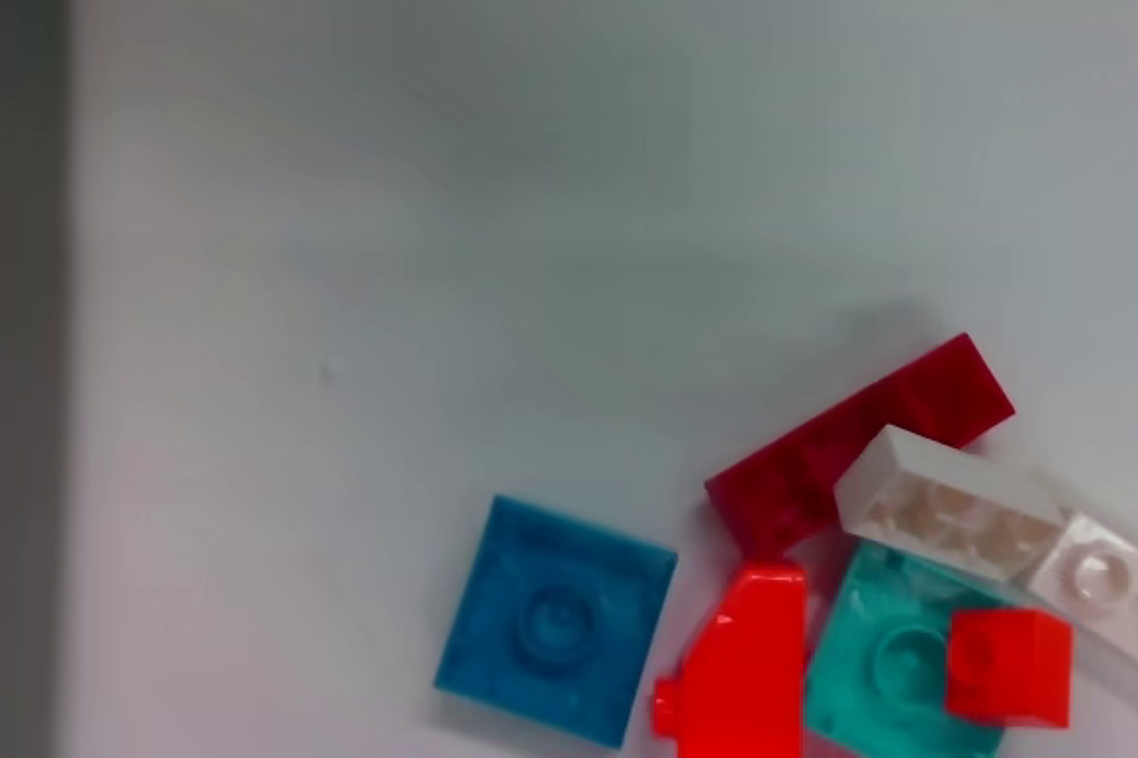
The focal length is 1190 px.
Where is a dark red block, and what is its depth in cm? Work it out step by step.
Position in the image: (772, 498)
Endpoints: (728, 526), (990, 373)
Span in the image = sqrt((990 - 728)**2 + (526 - 373)**2) = 303 px
True span ~ 4.9 cm
Distance = focal length * true span / span in the image = 1190 * 4.9 / 303 = 19.2 cm
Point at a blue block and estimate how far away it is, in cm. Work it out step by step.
Position in the image: (559, 612)
Endpoints: (526, 715), (589, 525)
Span in the image = sqrt((589 - 526)**2 + (715 - 525)**2) = 200 px
True span ~ 3.1 cm
Distance = focal length * true span / span in the image = 1190 * 3.1 / 200 = 18.4 cm
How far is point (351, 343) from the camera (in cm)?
20.6
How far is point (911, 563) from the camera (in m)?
0.19
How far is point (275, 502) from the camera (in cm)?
20.4
